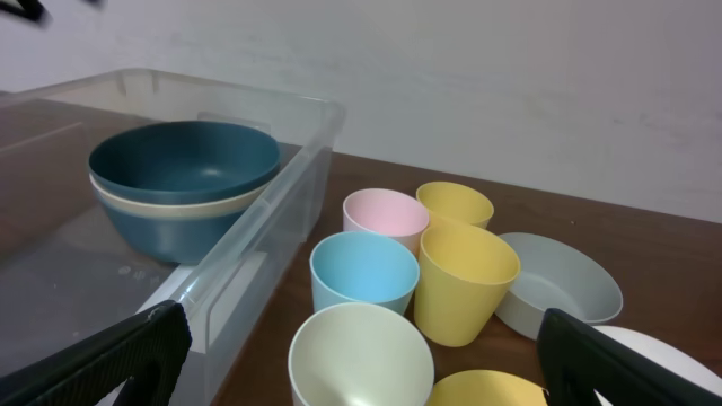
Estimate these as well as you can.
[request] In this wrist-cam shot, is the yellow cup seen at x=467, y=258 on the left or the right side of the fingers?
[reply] right
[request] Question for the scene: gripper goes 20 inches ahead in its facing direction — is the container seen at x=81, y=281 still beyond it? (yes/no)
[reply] no
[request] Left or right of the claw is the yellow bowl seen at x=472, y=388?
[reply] right
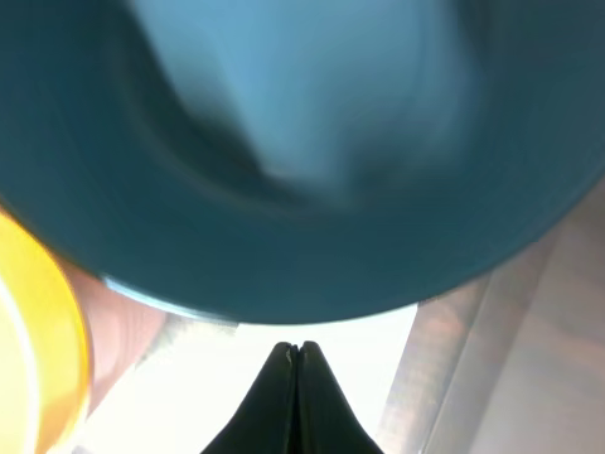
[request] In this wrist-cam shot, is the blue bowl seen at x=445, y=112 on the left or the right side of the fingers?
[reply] right
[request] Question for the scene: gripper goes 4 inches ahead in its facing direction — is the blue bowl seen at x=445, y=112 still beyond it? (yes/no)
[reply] no
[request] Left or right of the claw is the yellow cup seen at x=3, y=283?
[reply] left
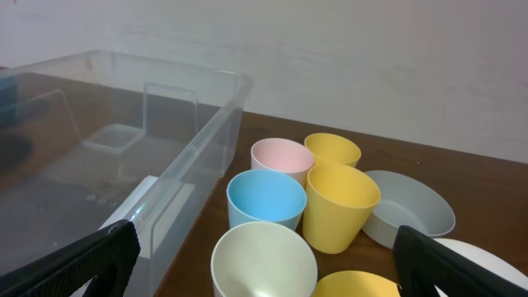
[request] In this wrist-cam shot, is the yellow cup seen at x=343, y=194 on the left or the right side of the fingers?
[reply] right
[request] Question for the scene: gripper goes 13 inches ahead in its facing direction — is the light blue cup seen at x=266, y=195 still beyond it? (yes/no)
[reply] no
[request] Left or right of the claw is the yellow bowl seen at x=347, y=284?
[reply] right
